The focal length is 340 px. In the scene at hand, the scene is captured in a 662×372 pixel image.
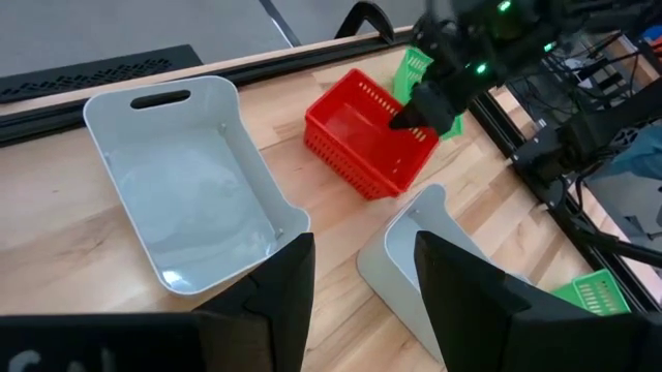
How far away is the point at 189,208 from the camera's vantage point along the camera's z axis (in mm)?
355

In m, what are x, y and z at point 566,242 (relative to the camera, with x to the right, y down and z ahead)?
(0.452, 0.102, 0.646)

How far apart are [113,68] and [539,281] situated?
2.905ft

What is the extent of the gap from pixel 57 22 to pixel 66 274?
1.391 meters

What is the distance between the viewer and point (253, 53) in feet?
5.181

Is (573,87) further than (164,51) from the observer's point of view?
Yes

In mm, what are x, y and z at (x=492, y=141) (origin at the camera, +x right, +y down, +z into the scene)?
(325, -100, 684)

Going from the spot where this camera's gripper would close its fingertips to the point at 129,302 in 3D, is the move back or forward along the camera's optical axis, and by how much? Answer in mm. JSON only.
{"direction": "forward", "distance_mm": 190}

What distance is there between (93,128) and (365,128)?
344 millimetres

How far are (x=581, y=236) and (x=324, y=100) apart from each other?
57.2 centimetres

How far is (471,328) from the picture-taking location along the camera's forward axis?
0.071 meters

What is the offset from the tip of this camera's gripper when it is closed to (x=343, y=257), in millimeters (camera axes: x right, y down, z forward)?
(2, 65, 306)

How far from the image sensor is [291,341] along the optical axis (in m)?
0.074

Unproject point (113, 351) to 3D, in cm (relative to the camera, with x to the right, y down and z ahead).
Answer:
(-2.4, 1.8, 3.7)

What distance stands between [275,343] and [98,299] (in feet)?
1.013

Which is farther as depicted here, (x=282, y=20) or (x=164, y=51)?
(x=282, y=20)

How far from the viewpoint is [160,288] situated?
31.5 centimetres

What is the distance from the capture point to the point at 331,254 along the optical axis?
0.409 meters

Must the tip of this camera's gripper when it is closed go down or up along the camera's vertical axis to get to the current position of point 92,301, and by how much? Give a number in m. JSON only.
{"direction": "down", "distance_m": 0.078}

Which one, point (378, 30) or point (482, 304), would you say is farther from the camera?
point (378, 30)

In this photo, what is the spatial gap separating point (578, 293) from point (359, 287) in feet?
1.205

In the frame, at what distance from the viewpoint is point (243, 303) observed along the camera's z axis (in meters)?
0.062

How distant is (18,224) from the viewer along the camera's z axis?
289 millimetres

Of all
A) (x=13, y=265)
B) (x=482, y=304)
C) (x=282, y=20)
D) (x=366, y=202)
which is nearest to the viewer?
(x=482, y=304)

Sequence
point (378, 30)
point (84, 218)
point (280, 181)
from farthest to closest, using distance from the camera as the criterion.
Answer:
point (378, 30), point (280, 181), point (84, 218)

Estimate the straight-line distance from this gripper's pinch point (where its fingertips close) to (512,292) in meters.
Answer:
0.051

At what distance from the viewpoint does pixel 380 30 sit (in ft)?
2.053
